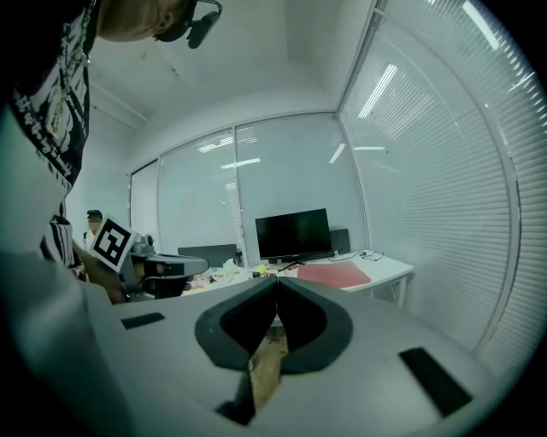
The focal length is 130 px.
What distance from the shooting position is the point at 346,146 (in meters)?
1.209

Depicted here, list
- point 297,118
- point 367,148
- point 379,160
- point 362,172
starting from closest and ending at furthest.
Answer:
1. point 379,160
2. point 367,148
3. point 362,172
4. point 297,118

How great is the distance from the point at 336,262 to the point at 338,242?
0.219 metres

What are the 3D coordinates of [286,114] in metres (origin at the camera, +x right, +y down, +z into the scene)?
(0.119, -1.174, 1.273)

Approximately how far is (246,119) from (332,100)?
1.114m

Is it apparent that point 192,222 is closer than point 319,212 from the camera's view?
No

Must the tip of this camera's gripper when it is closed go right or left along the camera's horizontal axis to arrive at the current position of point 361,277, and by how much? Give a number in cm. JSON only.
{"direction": "right", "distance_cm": 52.6}

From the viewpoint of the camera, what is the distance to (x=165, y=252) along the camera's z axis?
4.564 feet

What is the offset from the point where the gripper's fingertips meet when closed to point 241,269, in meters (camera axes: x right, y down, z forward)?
(-0.300, 0.417, 0.959)

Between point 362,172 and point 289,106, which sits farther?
point 289,106

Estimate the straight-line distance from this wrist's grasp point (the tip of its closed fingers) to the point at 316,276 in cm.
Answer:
85.0

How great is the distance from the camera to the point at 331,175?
1219 mm

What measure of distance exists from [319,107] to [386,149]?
1039 mm

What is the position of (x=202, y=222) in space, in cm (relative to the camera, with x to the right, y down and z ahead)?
(-82.4, 7.3, 133.6)

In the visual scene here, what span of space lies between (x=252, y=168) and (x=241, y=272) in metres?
1.029

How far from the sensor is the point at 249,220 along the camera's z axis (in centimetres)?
128.9

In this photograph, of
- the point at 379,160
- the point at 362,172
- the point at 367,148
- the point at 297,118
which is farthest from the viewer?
the point at 297,118

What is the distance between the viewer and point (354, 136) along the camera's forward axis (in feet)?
3.481

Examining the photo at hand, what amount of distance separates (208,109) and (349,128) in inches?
73.78

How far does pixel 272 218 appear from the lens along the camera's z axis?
110.4 cm

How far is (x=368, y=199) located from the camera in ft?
3.508

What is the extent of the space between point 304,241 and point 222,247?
2.722 feet

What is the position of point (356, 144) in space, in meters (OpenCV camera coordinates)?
(0.791, -0.703, 1.060)

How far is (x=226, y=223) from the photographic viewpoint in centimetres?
130.3

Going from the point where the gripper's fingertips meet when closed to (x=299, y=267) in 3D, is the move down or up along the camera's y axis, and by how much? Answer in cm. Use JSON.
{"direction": "down", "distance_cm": 38.5}

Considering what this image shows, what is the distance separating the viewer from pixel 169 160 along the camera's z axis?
1446mm
